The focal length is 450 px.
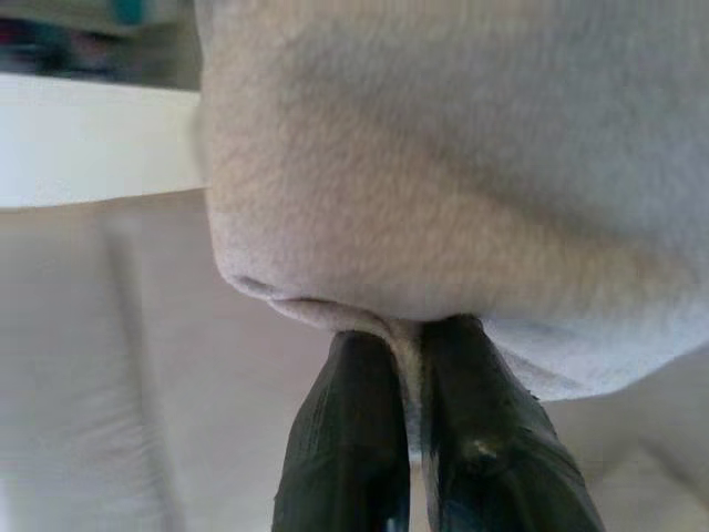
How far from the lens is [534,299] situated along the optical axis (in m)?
0.068

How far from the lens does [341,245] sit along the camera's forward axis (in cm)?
6.5

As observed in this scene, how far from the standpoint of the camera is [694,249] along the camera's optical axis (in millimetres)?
67

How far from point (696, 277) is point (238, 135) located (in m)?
0.072

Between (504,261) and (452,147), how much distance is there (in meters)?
0.018

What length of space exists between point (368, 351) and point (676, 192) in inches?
1.98

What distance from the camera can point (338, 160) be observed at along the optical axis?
6.1cm

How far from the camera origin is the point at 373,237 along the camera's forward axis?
0.212 feet

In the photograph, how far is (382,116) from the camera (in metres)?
0.061

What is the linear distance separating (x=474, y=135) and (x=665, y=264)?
3.6 cm

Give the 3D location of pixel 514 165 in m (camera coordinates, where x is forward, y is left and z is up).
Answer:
(0.063, -0.023, 0.015)

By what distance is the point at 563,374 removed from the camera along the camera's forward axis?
0.089m

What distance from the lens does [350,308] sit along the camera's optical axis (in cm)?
7.1

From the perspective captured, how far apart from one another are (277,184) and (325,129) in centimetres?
1.0

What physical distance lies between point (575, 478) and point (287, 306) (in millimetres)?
50

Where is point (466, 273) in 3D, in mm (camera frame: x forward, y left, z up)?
(66, -17, -1)

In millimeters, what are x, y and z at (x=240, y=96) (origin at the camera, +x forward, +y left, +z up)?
(62, 15, 24)

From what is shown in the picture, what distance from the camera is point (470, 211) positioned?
6.5cm
